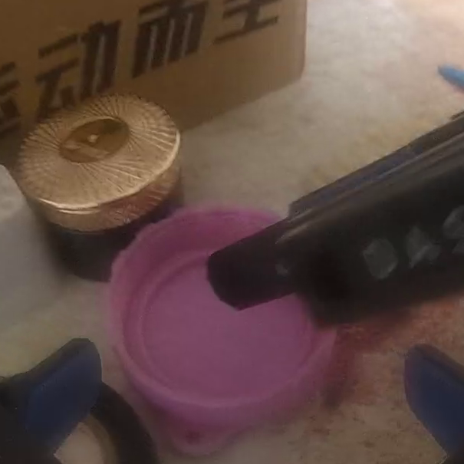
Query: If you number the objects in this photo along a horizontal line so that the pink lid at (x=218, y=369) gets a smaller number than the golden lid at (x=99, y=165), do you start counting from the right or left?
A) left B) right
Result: B
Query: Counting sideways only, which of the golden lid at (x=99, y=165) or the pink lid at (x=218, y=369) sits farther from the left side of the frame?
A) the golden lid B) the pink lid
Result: B
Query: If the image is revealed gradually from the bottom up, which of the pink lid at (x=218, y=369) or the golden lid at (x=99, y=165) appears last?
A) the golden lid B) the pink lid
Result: A
